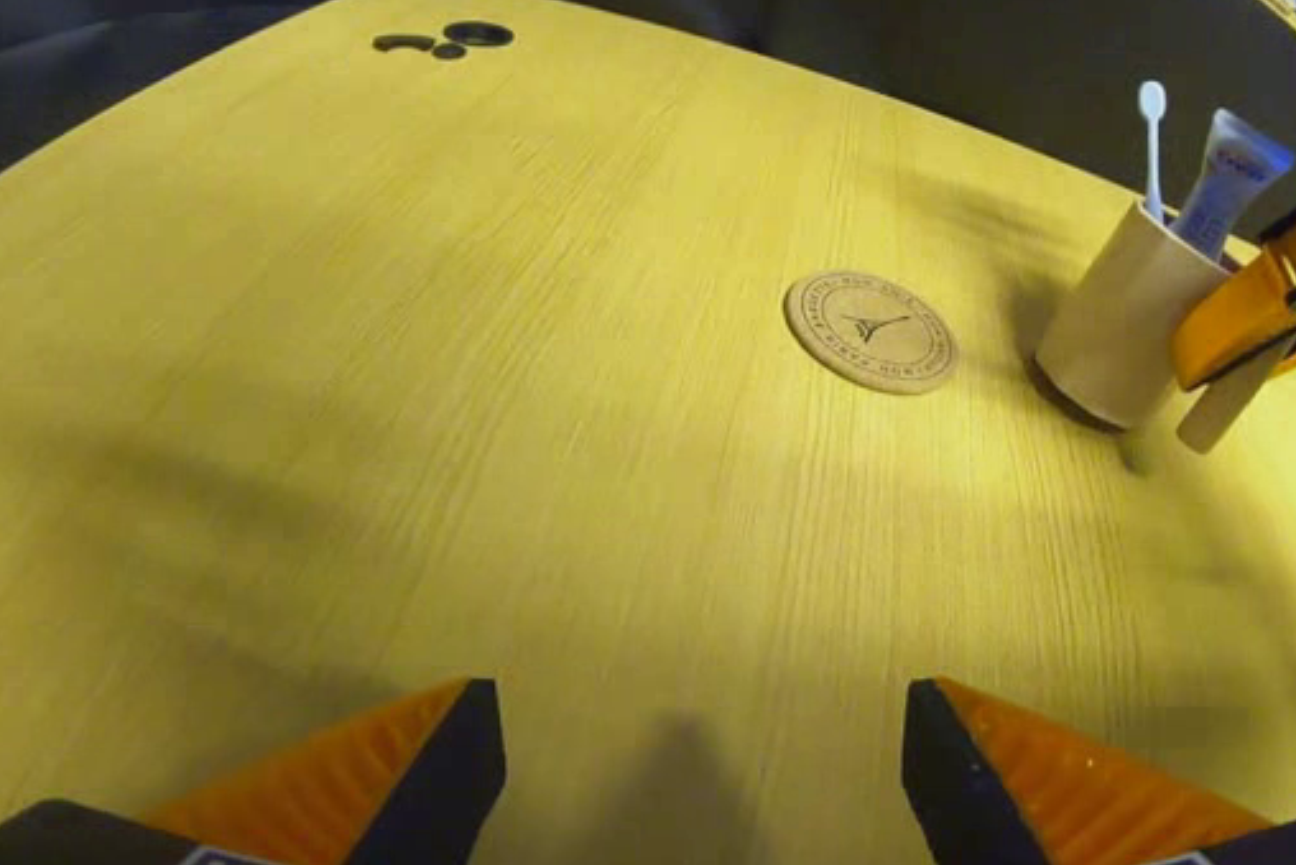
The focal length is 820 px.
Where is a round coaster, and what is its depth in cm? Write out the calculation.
Position in the image: (858, 315)
Opposite edges: (790, 291), (950, 371)
Size in pixels = √((950 − 790)² + (371 − 291)²) = 179 px
Actual size ≈ 8.9 cm
Distance = focal length × actual size / size in pixels = 820 × 8.9 / 179 = 40.8 cm
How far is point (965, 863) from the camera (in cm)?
9.8
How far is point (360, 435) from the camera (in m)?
0.258
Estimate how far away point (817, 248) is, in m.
0.436
